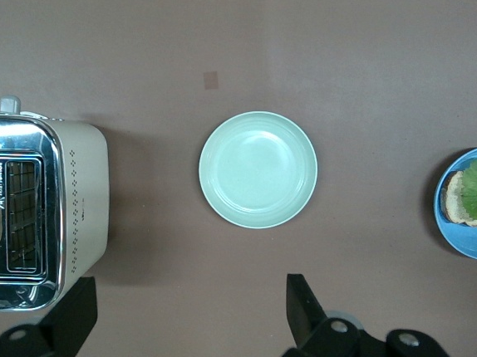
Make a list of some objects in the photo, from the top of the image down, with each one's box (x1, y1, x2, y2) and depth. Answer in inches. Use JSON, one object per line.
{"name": "mint green plate", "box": [199, 111, 317, 228], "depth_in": 21.9}
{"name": "blue plate", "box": [434, 149, 477, 258], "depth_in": 21.9}
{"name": "bread slice", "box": [442, 171, 477, 227], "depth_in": 21.4}

